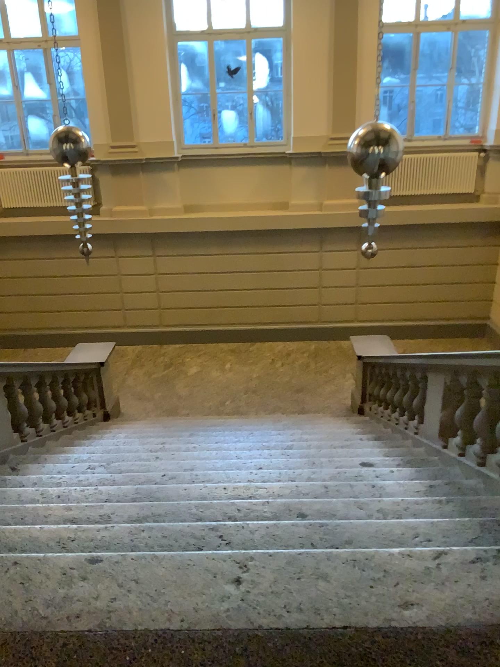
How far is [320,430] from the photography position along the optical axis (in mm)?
4992

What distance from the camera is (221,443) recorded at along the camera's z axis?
4.68 meters

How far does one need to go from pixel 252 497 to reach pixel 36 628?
1.36 metres

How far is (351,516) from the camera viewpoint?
2.54 meters

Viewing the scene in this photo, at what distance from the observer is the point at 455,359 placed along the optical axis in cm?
349

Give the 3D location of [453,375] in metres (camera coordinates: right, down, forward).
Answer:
(1.39, 0.33, 3.75)

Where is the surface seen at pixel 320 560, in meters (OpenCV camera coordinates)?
(0.27, 0.87, 2.06)

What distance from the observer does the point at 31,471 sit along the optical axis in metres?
3.67

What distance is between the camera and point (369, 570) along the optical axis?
6.50 feet

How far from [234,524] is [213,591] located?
60 cm

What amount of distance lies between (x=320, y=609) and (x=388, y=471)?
1702 mm

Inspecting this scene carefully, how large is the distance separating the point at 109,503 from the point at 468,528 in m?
1.74

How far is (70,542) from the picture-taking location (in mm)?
2285

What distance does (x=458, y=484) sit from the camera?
3.00 metres

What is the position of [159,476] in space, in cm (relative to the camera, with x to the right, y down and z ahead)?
(-57, 95, 348)

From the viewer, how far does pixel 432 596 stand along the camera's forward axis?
1854 mm
